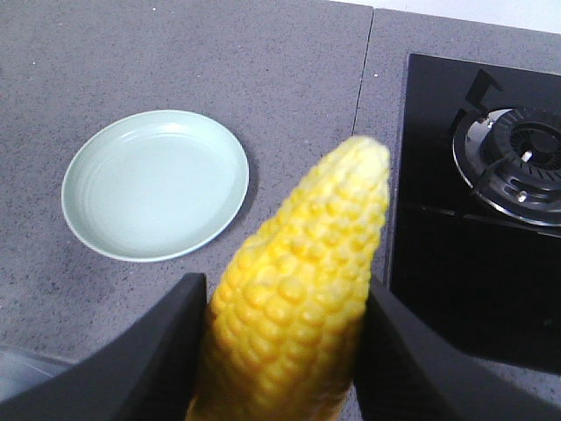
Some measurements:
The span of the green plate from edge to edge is 197 millimeters.
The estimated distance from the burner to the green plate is 400 millimeters.
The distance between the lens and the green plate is 488 millimeters.
